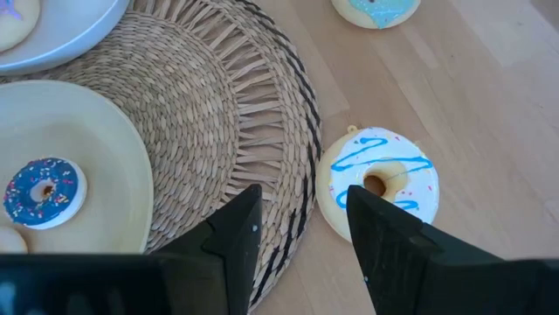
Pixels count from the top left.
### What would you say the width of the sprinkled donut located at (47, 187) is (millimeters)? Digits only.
48

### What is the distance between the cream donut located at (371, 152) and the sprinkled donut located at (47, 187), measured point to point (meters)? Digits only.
0.222

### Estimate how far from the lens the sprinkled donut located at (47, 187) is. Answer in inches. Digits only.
7.5

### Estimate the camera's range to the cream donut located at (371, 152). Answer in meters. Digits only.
0.193

